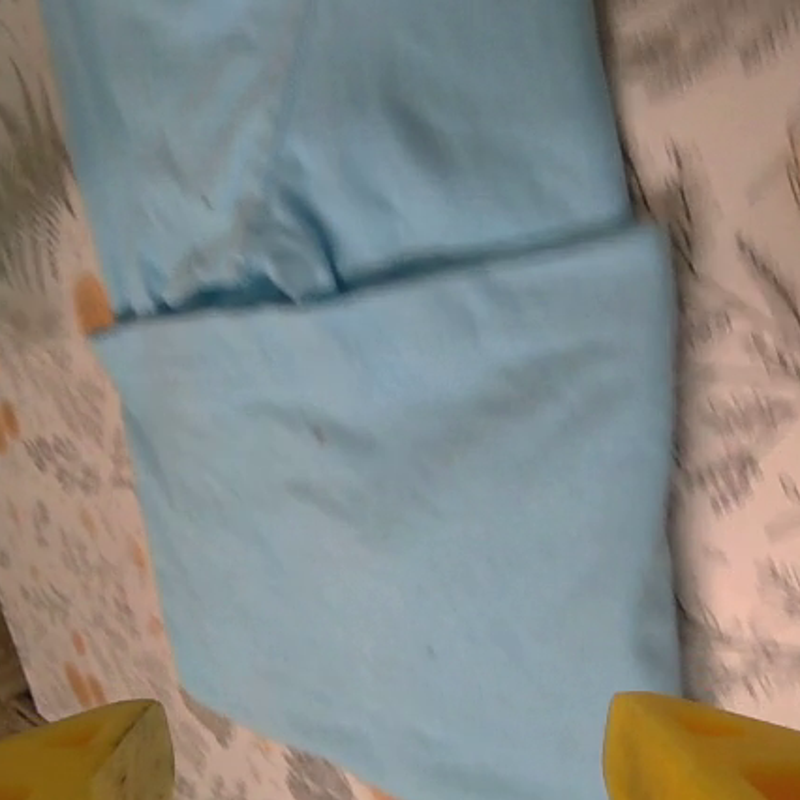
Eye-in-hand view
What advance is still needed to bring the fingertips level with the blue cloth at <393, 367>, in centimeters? 12.6 centimeters.
